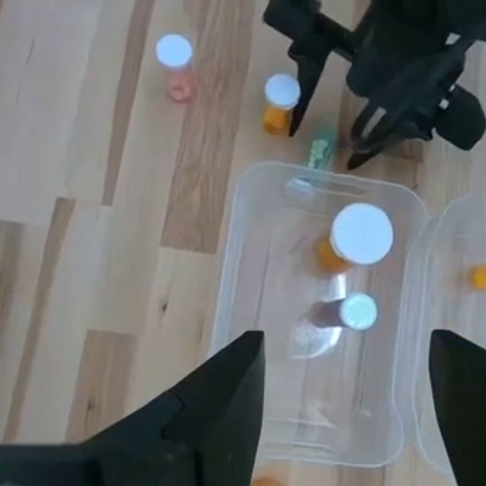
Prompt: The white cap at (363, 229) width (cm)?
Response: 4.5 cm.

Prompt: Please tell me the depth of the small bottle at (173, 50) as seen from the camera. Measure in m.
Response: 0.343 m.

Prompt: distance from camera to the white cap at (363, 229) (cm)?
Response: 33.8 cm.

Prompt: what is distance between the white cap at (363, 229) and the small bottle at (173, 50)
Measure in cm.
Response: 19.2 cm.

